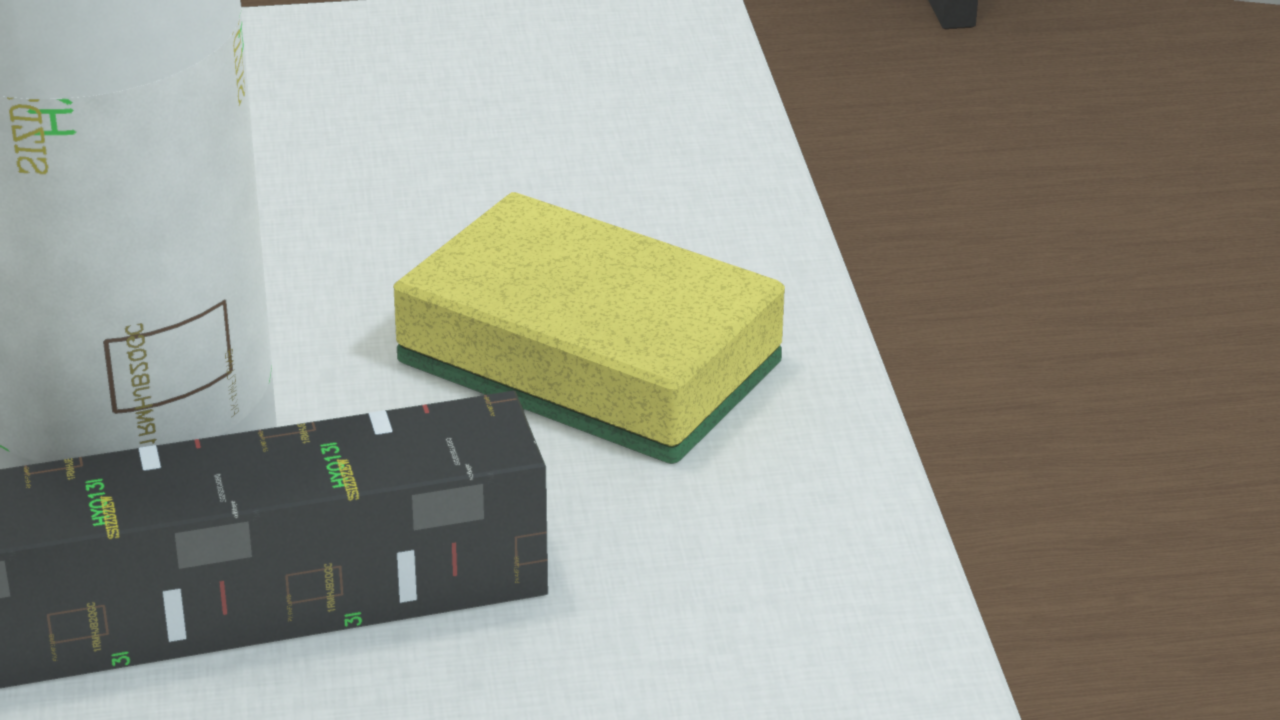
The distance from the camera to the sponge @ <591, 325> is 81 centimetres.
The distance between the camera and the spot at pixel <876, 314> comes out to 243 centimetres.
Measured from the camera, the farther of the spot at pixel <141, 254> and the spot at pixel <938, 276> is the spot at pixel <938, 276>.
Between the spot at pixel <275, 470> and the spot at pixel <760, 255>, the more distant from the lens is the spot at pixel <760, 255>.
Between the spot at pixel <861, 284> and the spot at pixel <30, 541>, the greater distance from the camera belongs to the spot at pixel <861, 284>.
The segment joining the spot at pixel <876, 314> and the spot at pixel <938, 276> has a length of 9 centimetres.
